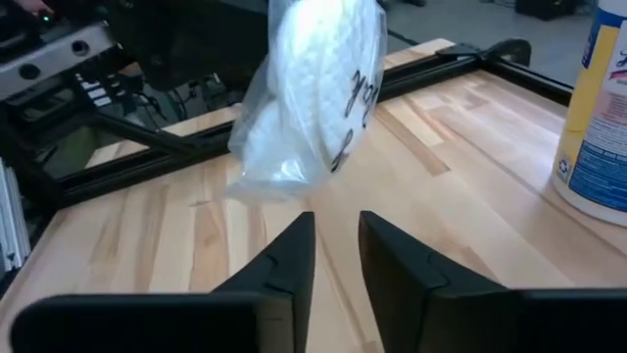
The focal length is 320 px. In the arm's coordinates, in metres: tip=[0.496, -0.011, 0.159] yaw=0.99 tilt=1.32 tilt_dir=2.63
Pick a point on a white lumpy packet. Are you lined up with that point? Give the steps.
White lumpy packet: at (310, 101)
Going straight down, the gripper lands: below the image
Error right in the image ≈ 0.001 m
Error up in the image ≈ 0.014 m
Image right, in the arm's axes = (cos(yaw), sin(yaw)) = (cos(0.99), sin(0.99)) = (0.549, 0.836)
Image up, in the arm's axes = (-sin(yaw), cos(yaw)) = (-0.836, 0.549)
Move = error right × image right + error up × image up = 0.001 × (0.549, 0.836) + 0.014 × (-0.836, 0.549) = (-0.011, 0.009) m
New position = tip + move = (0.496, -0.011) + (-0.011, 0.009) = (0.485, -0.002) m
Length of the move = √((-0.011)² + 0.009²) = 0.014 m
Lined up (within 0.02 m)? 0.014 < 0.02, so yes
